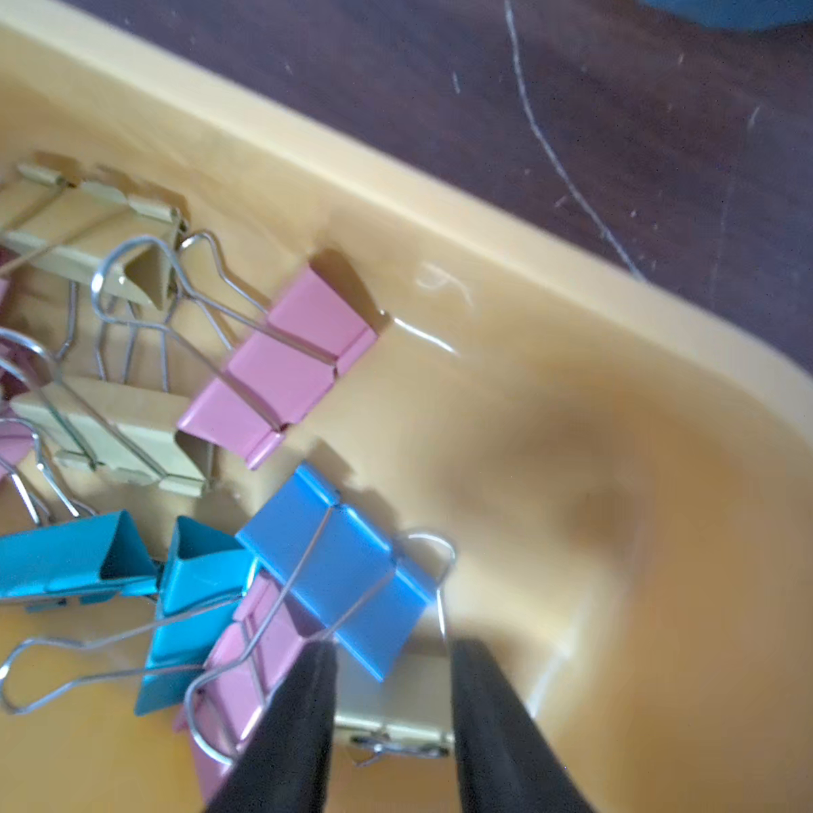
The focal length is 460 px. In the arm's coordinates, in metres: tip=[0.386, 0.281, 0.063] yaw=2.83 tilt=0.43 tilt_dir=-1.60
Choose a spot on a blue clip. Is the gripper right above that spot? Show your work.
Blue clip: pixel (336, 571)
Spot straight below the gripper: (391, 599)
Offset right in the picture ~ -0.015 m
Offset up in the picture ~ 0.008 m
Picture right, in the arm's axes = (cos(yaw), sin(yaw)) = (cos(2.83), sin(2.83)) = (-0.952, 0.307)
Picture up, in the arm's axes = (-sin(yaw), cos(yaw)) = (-0.307, -0.952)
Move = offset right * picture right + offset up * picture up = -0.015 * (-0.952, 0.307) + 0.008 * (-0.307, -0.952) = (0.012, -0.012) m
Goal = tip + move = (0.386, 0.281) + (0.012, -0.012) = (0.398, 0.269) m
Distance to move = sqrt(0.012**2 + (-0.012)**2) = 0.017 m
Lined up (within 0.02 m)? 0.017 < 0.02, so yes
